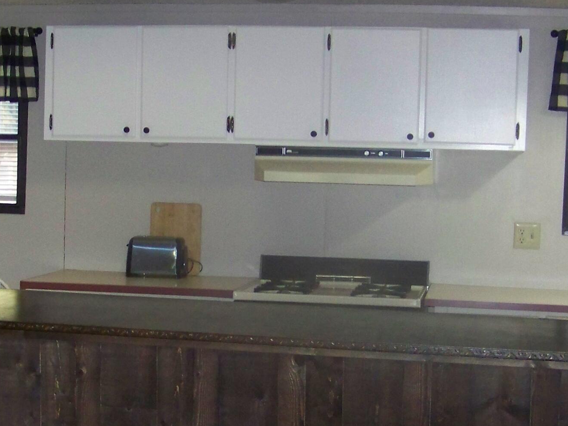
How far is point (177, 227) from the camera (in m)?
6.118
